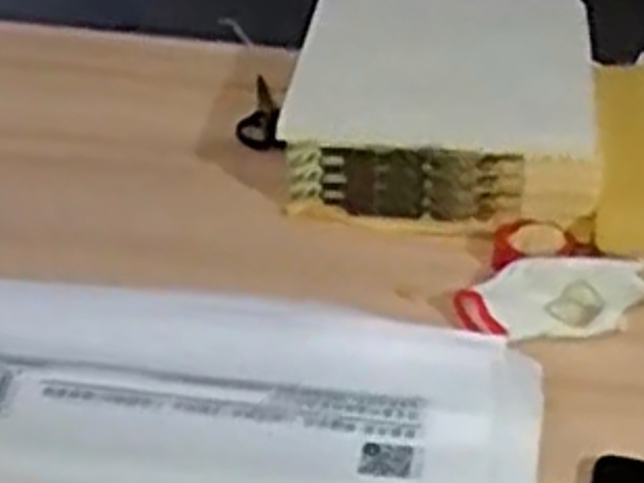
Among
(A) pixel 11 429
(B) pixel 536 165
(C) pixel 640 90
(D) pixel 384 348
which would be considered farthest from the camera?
(C) pixel 640 90

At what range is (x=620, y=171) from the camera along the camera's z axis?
1195mm

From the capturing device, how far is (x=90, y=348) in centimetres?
90.5

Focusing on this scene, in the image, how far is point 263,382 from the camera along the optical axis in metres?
0.878

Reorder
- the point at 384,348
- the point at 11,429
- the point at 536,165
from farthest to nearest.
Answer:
1. the point at 536,165
2. the point at 384,348
3. the point at 11,429

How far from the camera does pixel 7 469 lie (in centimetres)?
81.2

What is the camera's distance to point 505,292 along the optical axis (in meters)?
0.979

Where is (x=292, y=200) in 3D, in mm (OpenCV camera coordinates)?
(-24, -33, 1093)

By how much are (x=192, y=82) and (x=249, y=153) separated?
0.409 feet

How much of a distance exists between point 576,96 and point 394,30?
178 millimetres

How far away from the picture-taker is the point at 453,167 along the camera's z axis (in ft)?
3.503

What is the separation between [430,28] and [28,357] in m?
0.502

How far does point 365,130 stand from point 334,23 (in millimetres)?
172

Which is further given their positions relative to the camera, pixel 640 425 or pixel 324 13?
pixel 324 13

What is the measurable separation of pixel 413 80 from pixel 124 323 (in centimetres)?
35.6

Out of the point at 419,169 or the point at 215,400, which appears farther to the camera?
the point at 419,169

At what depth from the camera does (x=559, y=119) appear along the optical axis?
43.17 inches

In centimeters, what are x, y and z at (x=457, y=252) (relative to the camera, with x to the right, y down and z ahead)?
(10.9, 0.9, 105.9)

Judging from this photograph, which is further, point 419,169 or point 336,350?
point 419,169

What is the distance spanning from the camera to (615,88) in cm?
123.2

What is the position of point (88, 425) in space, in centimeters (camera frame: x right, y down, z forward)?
(-15.0, 11.9, 84.3)

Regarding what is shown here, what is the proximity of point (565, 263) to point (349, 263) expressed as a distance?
0.560 feet

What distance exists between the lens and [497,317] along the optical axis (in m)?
0.957
